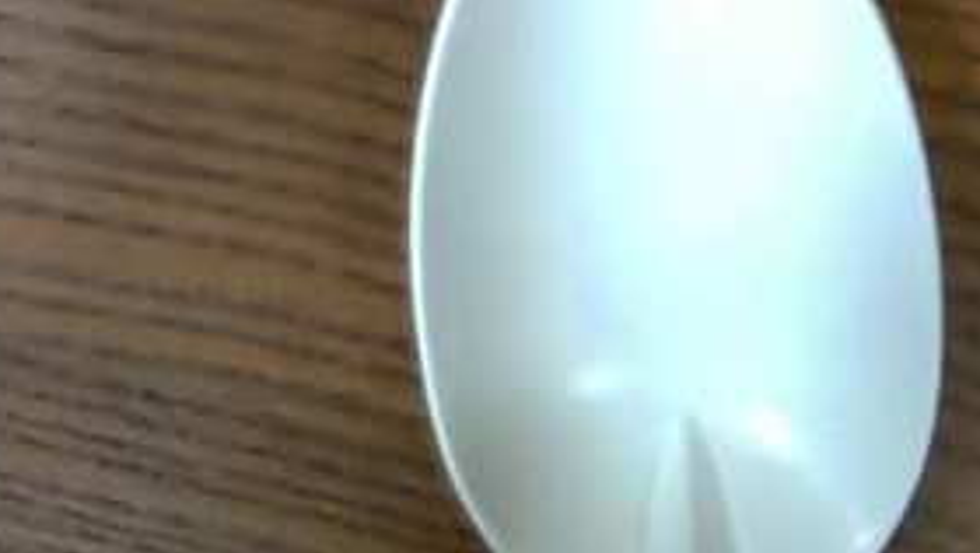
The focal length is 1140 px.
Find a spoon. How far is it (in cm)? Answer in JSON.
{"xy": [673, 190], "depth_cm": 8.0}
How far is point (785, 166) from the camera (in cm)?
7.9
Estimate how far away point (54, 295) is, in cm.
9.7
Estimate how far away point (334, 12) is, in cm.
9.1
